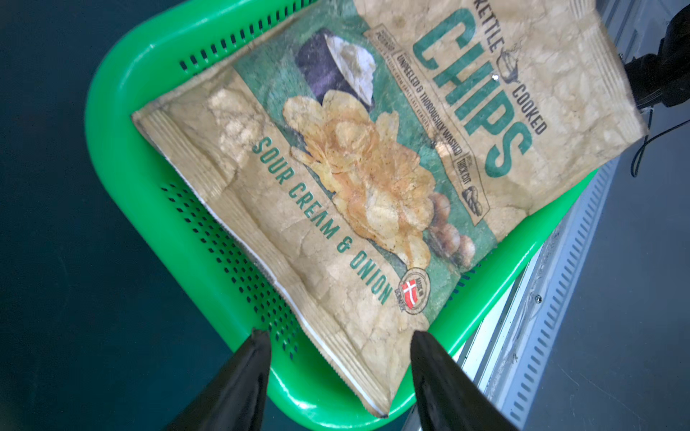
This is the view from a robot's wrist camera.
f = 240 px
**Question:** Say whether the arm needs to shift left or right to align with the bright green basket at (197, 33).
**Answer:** Left

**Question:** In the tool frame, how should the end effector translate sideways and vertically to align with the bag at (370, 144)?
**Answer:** 1.9 cm to the right, 5.1 cm up

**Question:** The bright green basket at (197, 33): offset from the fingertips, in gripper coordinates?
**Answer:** 8.6 cm to the left, 11.1 cm up, 11.1 cm forward

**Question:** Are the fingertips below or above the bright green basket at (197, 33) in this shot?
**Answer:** Below

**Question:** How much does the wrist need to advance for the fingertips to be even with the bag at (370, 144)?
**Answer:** 9.9 cm

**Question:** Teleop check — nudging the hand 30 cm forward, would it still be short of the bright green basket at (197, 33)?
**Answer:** No

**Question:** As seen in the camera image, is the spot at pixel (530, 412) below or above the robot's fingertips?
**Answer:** Below

